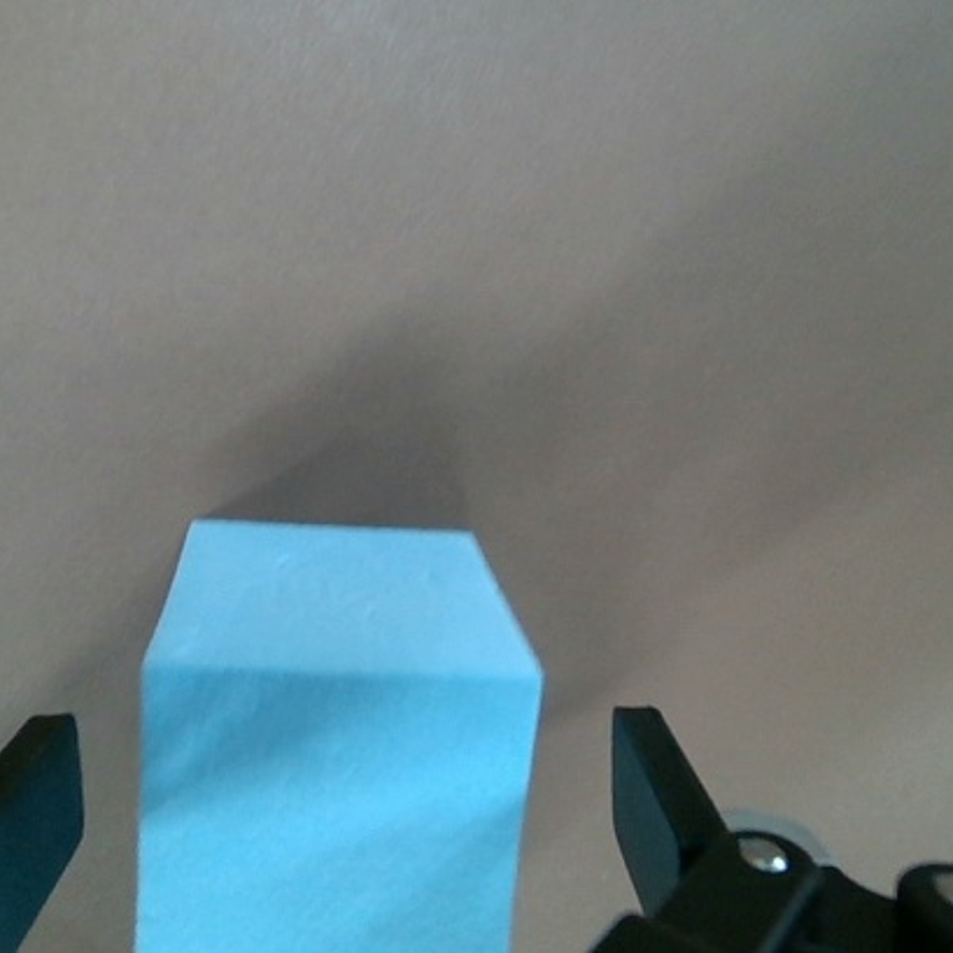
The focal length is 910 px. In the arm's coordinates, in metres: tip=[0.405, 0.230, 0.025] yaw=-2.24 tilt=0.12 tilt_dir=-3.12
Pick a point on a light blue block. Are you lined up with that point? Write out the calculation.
Light blue block: at (339, 735)
Where the gripper would land: (347, 725)
Gap right in the image ~ -0.002 m
Gap up in the image ~ 0.017 m
Image right, in the arm's axes = (cos(yaw), sin(yaw)) = (cos(-2.24), sin(-2.24)) = (-0.620, -0.784)
Image up, in the arm's axes = (-sin(yaw), cos(yaw)) = (0.784, -0.620)
Move = gap right * image right + gap up * image up = -0.002 * (-0.620, -0.784) + 0.017 * (0.784, -0.620) = (0.015, -0.009) m
Target = tip + move = (0.405, 0.230) + (0.015, -0.009) = (0.420, 0.221) m
Length of the move = sqrt(0.015**2 + (-0.009)**2) = 0.017 m
Lined up (within 0.02 m)? 0.017 < 0.02, so yes
